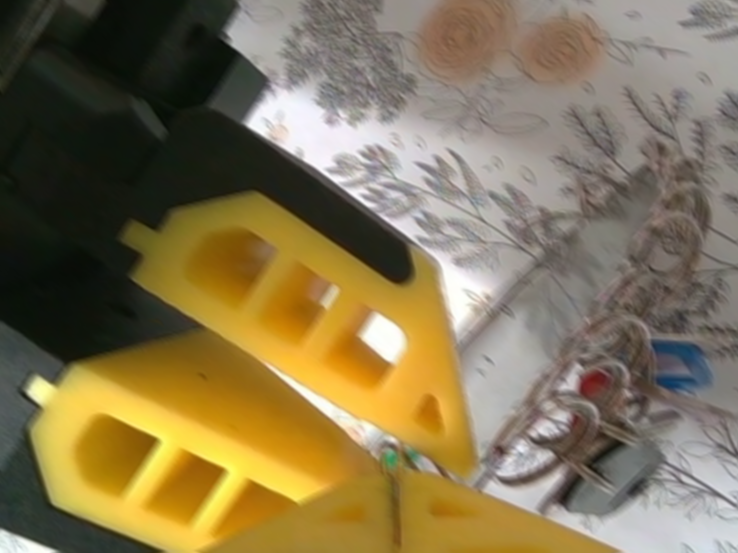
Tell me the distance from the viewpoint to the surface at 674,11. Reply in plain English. Approximately 235 mm.
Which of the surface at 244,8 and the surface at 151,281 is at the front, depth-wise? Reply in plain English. It looks like the surface at 151,281 is nearer.
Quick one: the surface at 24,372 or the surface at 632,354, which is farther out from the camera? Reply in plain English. The surface at 632,354 is farther.
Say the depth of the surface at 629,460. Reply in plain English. The camera is 191 mm from the surface at 629,460.
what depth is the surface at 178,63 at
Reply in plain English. Maybe 128 mm.
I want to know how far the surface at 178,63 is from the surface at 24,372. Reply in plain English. ~60 mm
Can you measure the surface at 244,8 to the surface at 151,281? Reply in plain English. That's roughly 284 mm.
